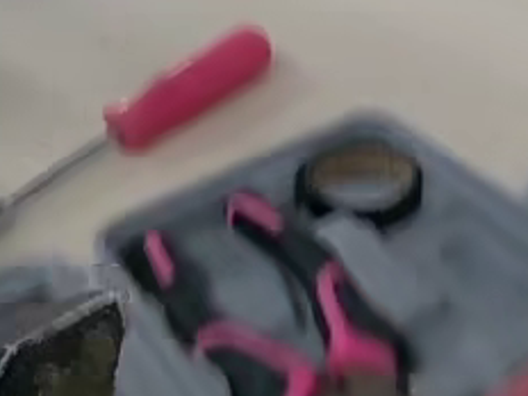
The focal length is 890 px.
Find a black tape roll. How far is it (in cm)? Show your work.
Location: (367, 176)
Opposite edges: (299, 169), (422, 191)
Apparent size = √((422 - 299)² + (191 - 169)²) = 125 px
True size ≈ 4.2 cm
Depth = focal length × true size / apparent size = 890 × 4.2 / 125 = 29.9 cm
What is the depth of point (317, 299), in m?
0.254
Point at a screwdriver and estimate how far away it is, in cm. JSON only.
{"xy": [235, 62], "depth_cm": 37.6}
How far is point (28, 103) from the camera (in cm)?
39.9
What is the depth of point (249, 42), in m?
0.382
